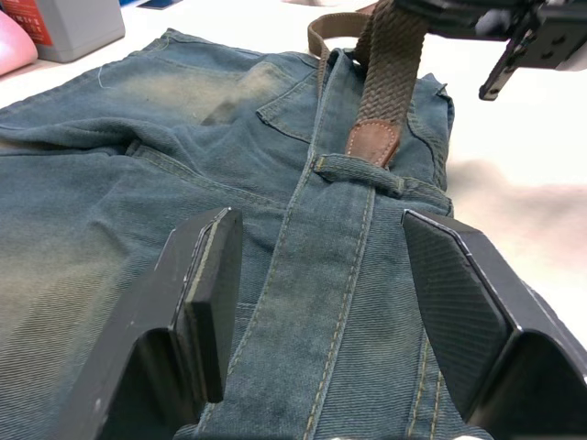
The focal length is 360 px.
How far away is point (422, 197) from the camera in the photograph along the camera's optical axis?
0.714 ft

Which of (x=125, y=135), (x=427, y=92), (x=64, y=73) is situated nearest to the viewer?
(x=125, y=135)

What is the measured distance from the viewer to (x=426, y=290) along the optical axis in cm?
8.4

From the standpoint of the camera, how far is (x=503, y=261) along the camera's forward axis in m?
0.065

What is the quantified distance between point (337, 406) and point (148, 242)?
13.5 cm

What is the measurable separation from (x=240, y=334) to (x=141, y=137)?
0.546 feet

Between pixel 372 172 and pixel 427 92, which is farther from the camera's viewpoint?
pixel 427 92

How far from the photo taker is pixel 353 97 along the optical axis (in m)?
0.281

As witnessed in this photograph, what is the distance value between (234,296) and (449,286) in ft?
0.145

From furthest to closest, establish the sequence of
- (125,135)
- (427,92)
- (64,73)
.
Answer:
1. (64,73)
2. (427,92)
3. (125,135)

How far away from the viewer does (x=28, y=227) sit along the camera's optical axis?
0.713 ft

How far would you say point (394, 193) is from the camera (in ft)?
0.709

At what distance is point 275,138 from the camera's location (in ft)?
0.962

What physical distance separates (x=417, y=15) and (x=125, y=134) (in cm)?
21.2

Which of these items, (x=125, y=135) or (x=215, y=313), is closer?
(x=215, y=313)

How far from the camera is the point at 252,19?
1.807 feet

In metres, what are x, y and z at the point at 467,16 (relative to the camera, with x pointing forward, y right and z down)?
(0.212, 0.105, -0.121)

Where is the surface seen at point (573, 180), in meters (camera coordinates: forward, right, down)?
(0.270, 0.216, -0.030)

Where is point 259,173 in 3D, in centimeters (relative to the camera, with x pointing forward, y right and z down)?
(25.8, -2.3, -3.3)

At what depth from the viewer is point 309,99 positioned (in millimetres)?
336

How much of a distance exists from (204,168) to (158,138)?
40mm

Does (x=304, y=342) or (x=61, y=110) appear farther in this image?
(x=61, y=110)

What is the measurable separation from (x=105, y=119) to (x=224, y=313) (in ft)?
0.804
